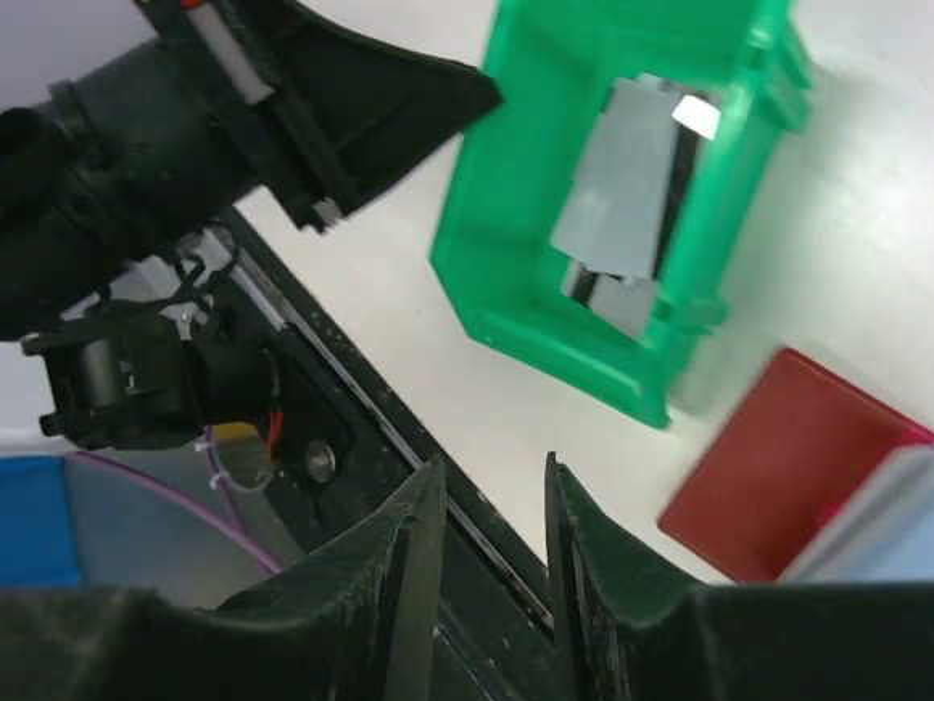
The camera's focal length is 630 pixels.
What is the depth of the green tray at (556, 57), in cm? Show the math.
True size ≈ 12.6 cm
Edge pixels: (465, 142), (743, 219)
Size in the image = √((743 − 465)² + (219 − 142)²) = 288 px
Depth = focal length × true size ÷ size in the image = 630 × 12.6 ÷ 288 = 27.6 cm
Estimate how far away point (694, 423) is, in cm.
30.8
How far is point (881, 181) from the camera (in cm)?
25.7
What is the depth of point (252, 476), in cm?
50.7
